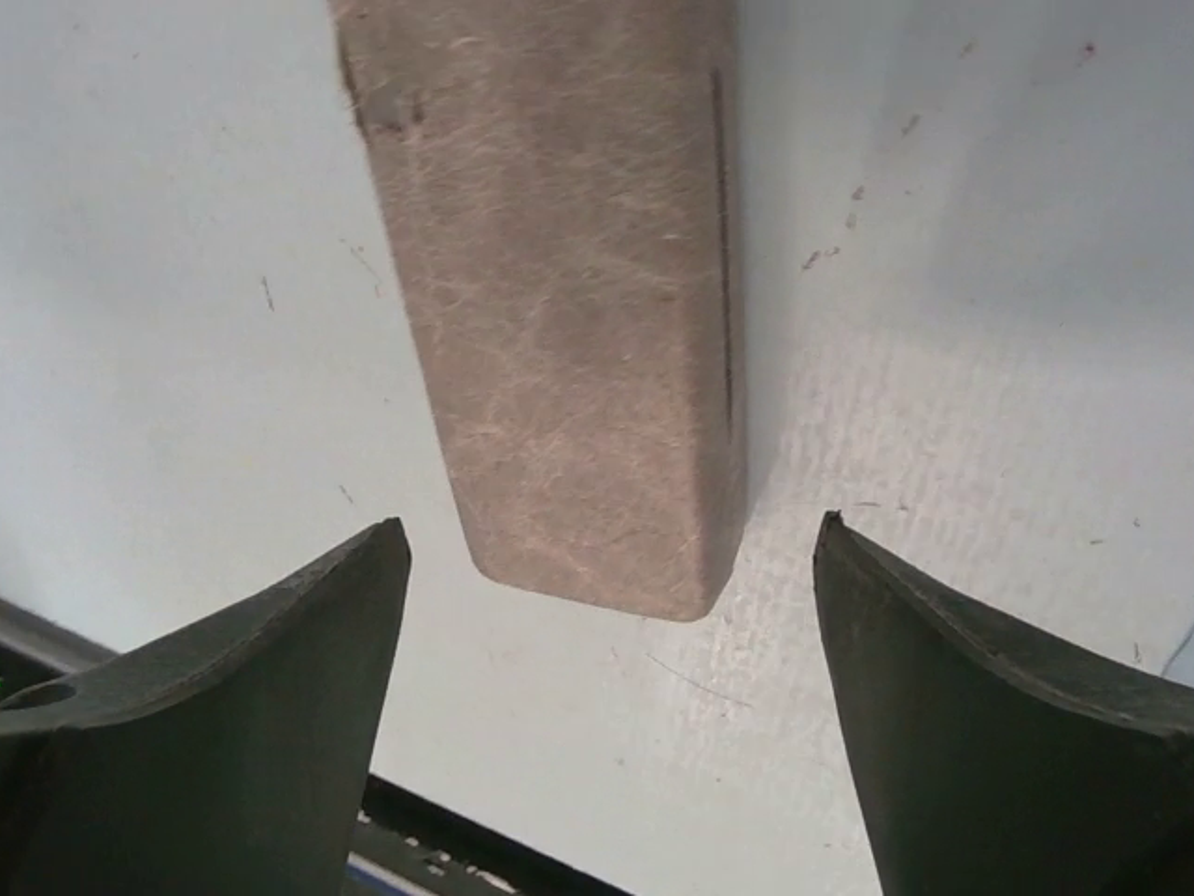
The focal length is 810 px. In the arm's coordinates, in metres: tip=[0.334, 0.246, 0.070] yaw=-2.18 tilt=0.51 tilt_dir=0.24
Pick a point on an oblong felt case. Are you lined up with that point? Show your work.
Oblong felt case: pixel (541, 107)
Where the gripper would land: (653, 474)
Error right in the image ≈ -0.021 m
Error up in the image ≈ 0.071 m
Image right, in the arm's axes = (cos(yaw), sin(yaw)) = (cos(-2.18), sin(-2.18)) = (-0.572, -0.820)
Image up, in the arm's axes = (-sin(yaw), cos(yaw)) = (0.820, -0.572)
Move = error right × image right + error up × image up = -0.021 × (-0.572, -0.820) + 0.071 × (0.820, -0.572) = (0.070, -0.023) m
Goal = tip + move = (0.334, 0.246) + (0.070, -0.023) = (0.404, 0.223) m
Distance to move = √(0.070² + (-0.023)²) = 0.074 m
Lined up (within 0.02 m)? 0.074 ≥ 0.02, so no
